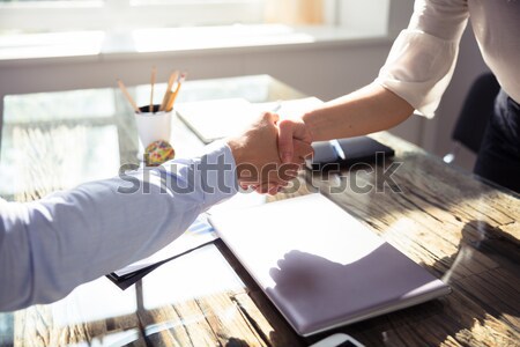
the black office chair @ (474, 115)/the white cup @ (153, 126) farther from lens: the black office chair
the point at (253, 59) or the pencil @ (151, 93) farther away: the point at (253, 59)
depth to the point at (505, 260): 1.25 m
